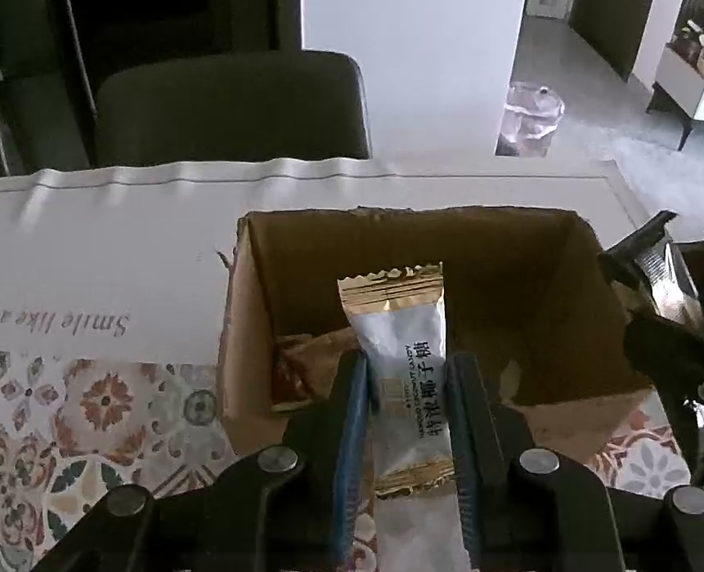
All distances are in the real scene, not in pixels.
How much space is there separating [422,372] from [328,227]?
21.3cm

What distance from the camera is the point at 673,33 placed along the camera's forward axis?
1.822 meters

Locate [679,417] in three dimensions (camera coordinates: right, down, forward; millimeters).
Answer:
(98, 43, 126)

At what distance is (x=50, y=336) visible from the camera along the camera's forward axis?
43.6 cm

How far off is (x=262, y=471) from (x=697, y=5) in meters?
2.639

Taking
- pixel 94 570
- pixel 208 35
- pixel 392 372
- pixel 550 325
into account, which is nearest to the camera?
pixel 94 570

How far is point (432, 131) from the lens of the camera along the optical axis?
4.757 ft

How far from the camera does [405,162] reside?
60.6cm

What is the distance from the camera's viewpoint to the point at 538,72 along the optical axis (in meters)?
2.385

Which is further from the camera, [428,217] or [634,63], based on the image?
[634,63]

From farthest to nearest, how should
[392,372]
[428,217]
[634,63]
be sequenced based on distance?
[634,63], [428,217], [392,372]

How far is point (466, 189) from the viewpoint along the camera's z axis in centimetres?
57.1

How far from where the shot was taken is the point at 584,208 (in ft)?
1.797

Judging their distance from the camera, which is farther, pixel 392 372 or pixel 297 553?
pixel 392 372

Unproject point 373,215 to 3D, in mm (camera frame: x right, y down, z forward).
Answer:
(13, -45, 320)

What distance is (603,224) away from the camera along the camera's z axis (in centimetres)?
52.9

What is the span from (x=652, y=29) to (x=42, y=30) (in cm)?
267.9

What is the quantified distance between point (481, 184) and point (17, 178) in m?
0.648

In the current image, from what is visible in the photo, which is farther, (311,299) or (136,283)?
(136,283)

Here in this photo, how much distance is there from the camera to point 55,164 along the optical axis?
1.564 m

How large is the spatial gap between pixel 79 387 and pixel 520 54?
2.818 metres

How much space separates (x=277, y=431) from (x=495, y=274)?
0.677 ft

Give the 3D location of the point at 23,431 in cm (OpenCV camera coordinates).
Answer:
(-29.8, 13.6, 37.0)
